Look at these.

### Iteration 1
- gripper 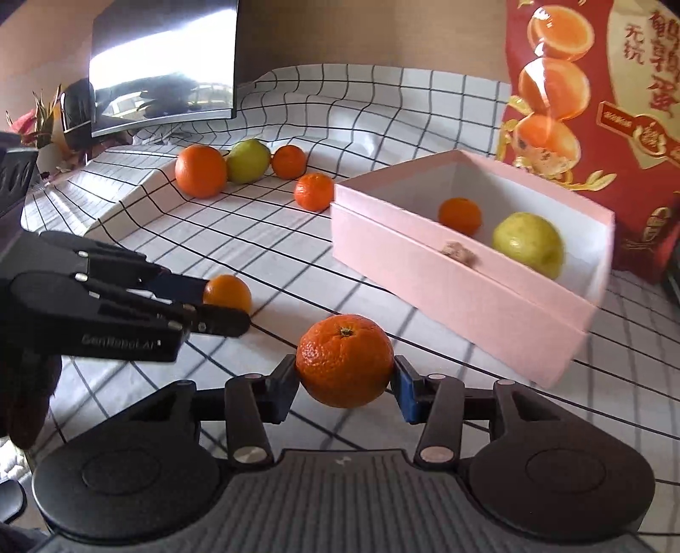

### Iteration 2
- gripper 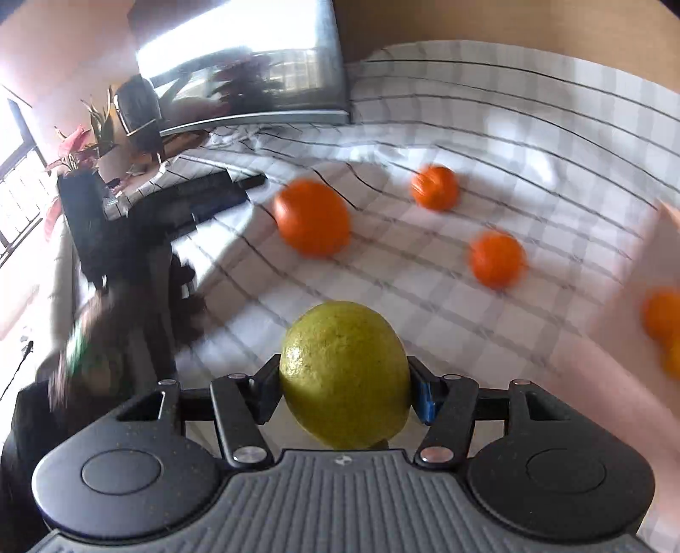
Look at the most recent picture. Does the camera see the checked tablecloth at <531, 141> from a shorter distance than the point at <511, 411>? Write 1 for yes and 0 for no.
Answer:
0
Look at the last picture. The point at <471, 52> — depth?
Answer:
Somewhere near 28.0 centimetres.
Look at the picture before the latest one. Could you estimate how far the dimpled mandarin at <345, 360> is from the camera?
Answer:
Estimated at 11.3 centimetres.
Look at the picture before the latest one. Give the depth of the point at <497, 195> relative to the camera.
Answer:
Maybe 32.0 centimetres.
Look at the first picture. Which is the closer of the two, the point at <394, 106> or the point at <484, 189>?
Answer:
Should be the point at <484, 189>.
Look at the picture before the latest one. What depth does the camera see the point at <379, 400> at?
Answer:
The point at <379, 400> sits about 17.0 centimetres away.
